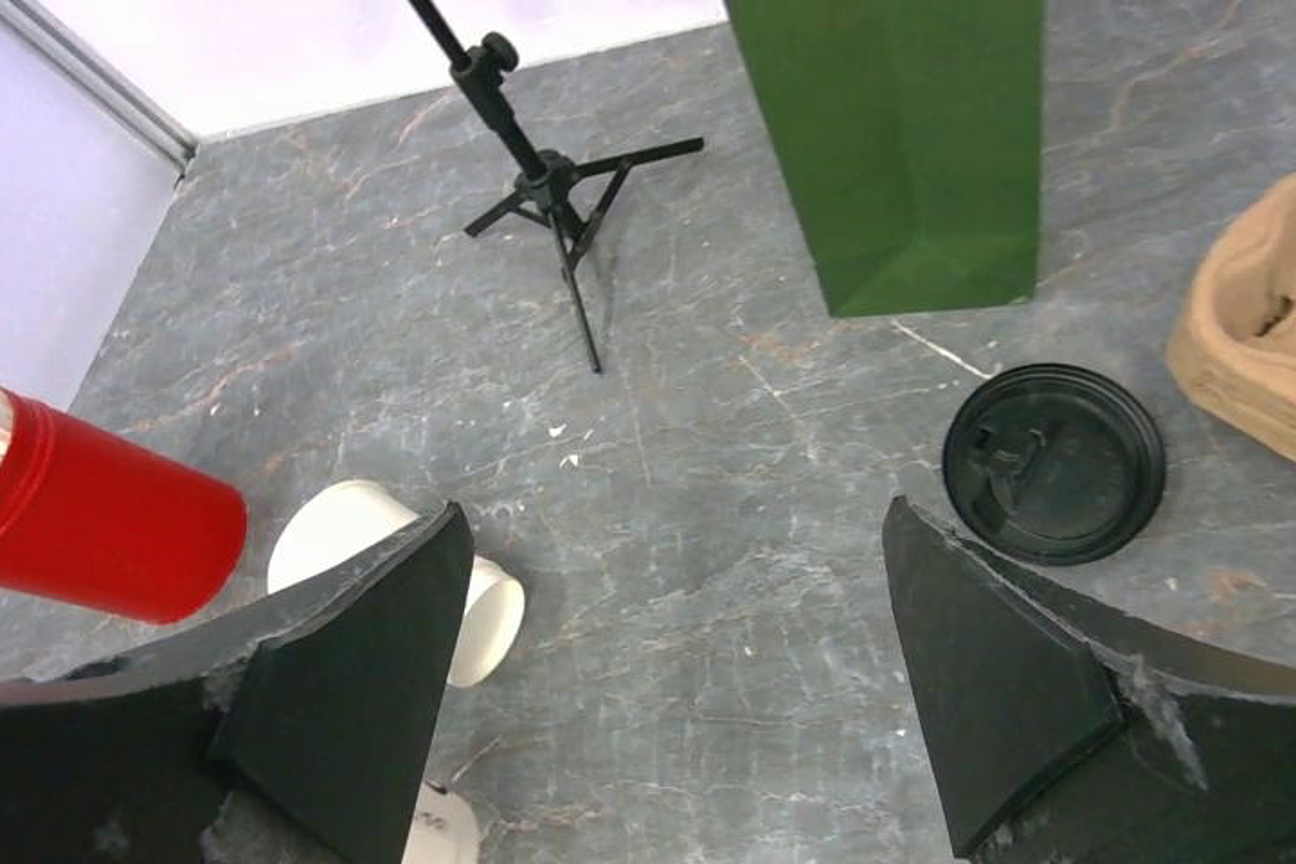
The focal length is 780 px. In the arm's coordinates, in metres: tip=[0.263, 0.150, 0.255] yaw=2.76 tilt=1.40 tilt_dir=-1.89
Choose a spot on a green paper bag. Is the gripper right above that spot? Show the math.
Green paper bag: at (897, 81)
Spot straight below the gripper: (865, 713)
Offset right in the picture ~ 0.059 m
Offset up in the picture ~ 0.212 m
Picture right, in the arm's axes = (cos(yaw), sin(yaw)) = (cos(2.76), sin(2.76)) = (-0.928, 0.372)
Picture up, in the arm's axes = (-sin(yaw), cos(yaw)) = (-0.372, -0.928)
Move = offset right * picture right + offset up * picture up = 0.059 * (-0.928, 0.372) + 0.212 * (-0.372, -0.928) = (-0.134, -0.175) m
Goal = tip + move = (0.263, 0.150) + (-0.134, -0.175) = (0.129, -0.025) m
Length of the move = sqrt((-0.134)**2 + (-0.175)**2) = 0.220 m
Lined up (within 0.02 m)? 0.220 >= 0.02, so no
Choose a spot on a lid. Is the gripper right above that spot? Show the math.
Lid: at (1050, 450)
Spot straight below the gripper: (865, 713)
Offset right in the picture ~ 0.100 m
Offset up in the picture ~ 0.108 m
Picture right, in the arm's axes = (cos(yaw), sin(yaw)) = (cos(2.76), sin(2.76)) = (-0.928, 0.372)
Picture up, in the arm's axes = (-sin(yaw), cos(yaw)) = (-0.372, -0.928)
Move = offset right * picture right + offset up * picture up = 0.100 * (-0.928, 0.372) + 0.108 * (-0.372, -0.928) = (-0.133, -0.063) m
Goal = tip + move = (0.263, 0.150) + (-0.133, -0.063) = (0.130, 0.087) m
Length of the move = sqrt((-0.133)**2 + (-0.063)**2) = 0.147 m
Lined up (within 0.02 m)? 0.147 >= 0.02, so no
